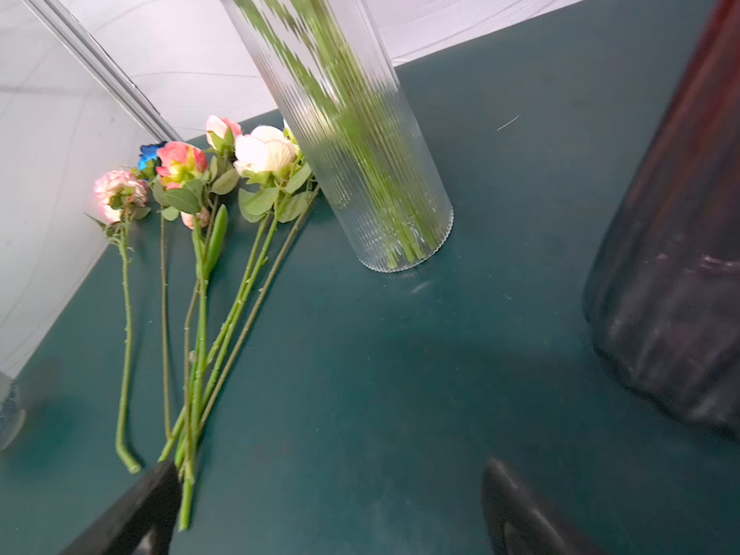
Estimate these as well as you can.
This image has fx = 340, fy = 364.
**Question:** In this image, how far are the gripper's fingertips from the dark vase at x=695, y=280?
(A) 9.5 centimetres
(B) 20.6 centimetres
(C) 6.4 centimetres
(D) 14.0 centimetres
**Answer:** D

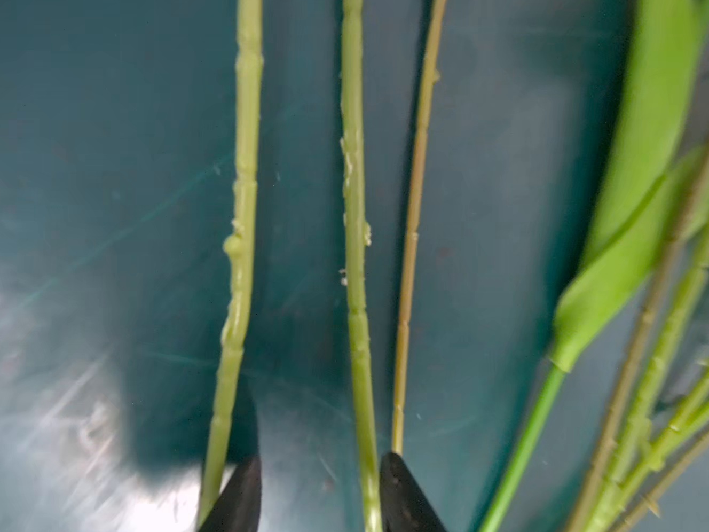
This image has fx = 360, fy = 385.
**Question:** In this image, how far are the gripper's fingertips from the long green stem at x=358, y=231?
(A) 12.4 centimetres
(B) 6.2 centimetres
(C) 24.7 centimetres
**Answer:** B

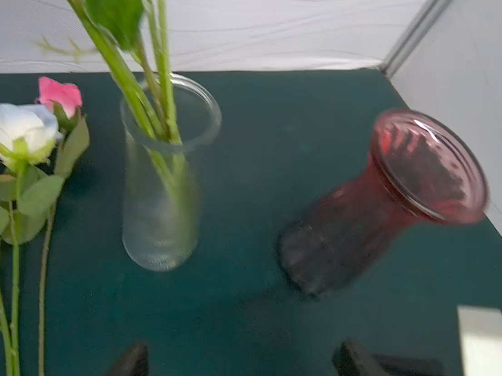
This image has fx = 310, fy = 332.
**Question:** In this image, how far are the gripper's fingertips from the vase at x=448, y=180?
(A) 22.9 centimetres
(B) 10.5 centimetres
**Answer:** A

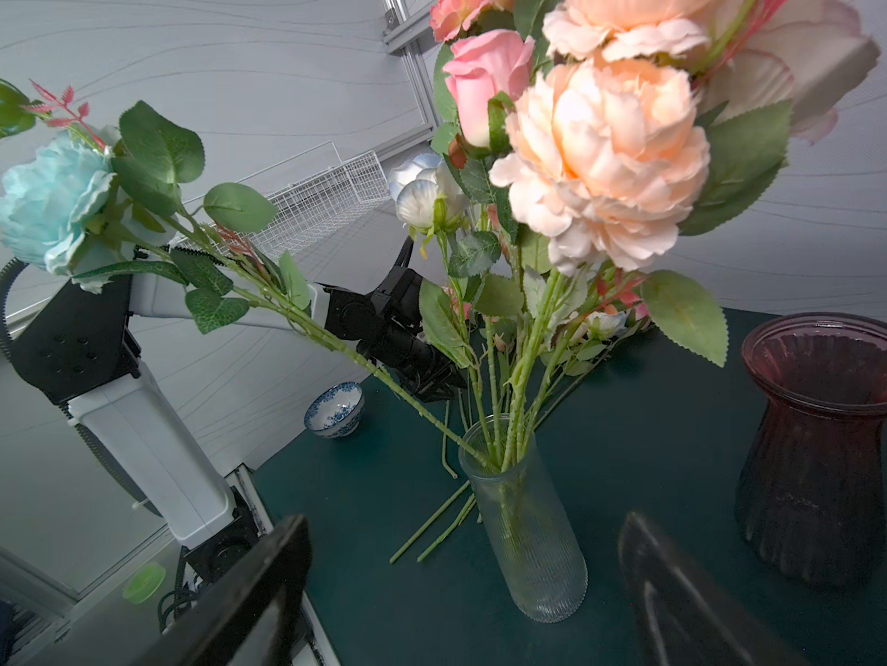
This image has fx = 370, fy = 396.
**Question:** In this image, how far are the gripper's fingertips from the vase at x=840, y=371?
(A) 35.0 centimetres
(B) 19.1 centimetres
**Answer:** A

